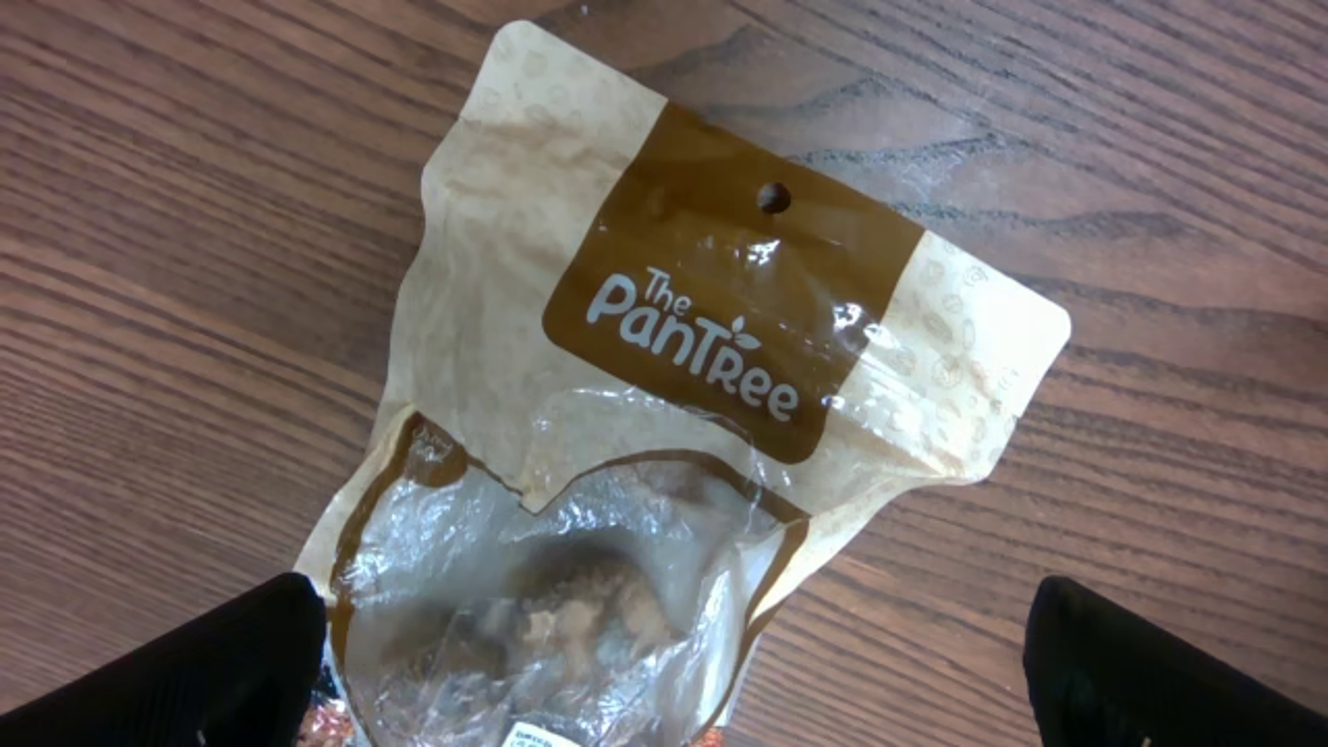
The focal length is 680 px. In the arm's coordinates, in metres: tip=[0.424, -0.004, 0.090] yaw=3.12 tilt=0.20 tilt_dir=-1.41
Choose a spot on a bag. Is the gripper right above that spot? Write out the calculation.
Bag: at (708, 355)
Going straight down, the gripper lands at: (673, 444)
Error right in the image ≈ 0.008 m
Error up in the image ≈ 0.022 m
Image right, in the arm's axes = (cos(yaw), sin(yaw)) = (cos(3.12), sin(3.12)) = (-1.000, 0.022)
Image up, in the arm's axes = (-sin(yaw), cos(yaw)) = (-0.022, -1.000)
Move = error right × image right + error up × image up = 0.008 × (-1.000, 0.022) + 0.022 × (-0.022, -1.000) = (-0.008, -0.022) m
Target = tip + move = (0.424, -0.004) + (-0.008, -0.022) = (0.416, -0.026) m
Distance to move = √((-0.008)² + (-0.022)²) = 0.023 m
Lined up (within 0.02 m)? 0.023 ≥ 0.02, so no
